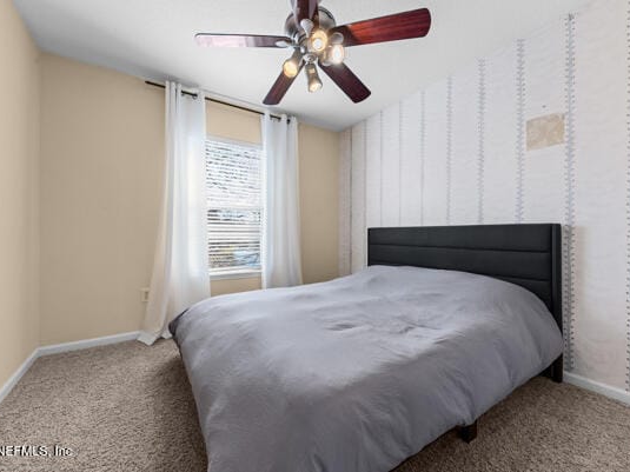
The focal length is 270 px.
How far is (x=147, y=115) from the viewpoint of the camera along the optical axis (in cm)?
253

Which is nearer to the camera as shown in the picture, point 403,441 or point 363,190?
point 403,441

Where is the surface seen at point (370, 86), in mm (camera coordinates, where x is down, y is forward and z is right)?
(-1509, 2723, 541)

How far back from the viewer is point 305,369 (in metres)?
0.97

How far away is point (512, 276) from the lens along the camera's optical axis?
2039 mm

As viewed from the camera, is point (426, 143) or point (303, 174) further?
point (303, 174)

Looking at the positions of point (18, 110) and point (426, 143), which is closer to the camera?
point (18, 110)

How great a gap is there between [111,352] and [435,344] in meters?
2.51

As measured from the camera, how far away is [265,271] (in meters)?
3.13

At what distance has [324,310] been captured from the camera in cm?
162

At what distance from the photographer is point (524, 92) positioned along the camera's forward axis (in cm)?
211

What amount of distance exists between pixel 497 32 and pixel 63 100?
11.6ft

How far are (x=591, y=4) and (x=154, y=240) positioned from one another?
3.77 meters

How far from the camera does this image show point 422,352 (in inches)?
44.9

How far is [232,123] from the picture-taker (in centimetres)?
301

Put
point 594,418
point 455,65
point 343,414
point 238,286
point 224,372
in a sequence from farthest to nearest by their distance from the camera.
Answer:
1. point 238,286
2. point 455,65
3. point 594,418
4. point 224,372
5. point 343,414

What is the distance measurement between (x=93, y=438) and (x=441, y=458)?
1.66 meters

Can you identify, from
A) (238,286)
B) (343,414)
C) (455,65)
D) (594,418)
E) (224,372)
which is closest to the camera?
(343,414)

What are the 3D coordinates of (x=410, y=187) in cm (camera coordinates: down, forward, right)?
(-52, 293, 101)

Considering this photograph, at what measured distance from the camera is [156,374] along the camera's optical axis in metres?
1.86

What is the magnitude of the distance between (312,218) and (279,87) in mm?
2024

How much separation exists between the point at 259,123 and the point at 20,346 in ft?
9.65

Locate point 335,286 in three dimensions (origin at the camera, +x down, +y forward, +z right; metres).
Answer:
(0.43, 2.28, 0.16)
